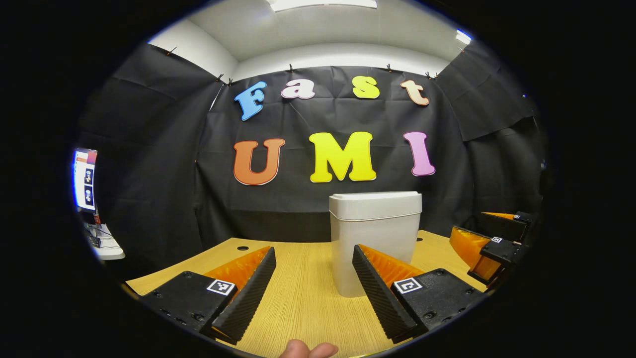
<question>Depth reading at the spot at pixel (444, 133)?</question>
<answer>71.2 centimetres.</answer>
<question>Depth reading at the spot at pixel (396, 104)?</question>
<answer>77.9 centimetres.</answer>
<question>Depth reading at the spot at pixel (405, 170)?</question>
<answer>74.0 centimetres.</answer>
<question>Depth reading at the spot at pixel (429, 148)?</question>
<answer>73.1 centimetres.</answer>
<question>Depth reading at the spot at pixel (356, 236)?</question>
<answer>26.2 centimetres.</answer>
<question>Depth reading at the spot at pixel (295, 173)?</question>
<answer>77.7 centimetres.</answer>
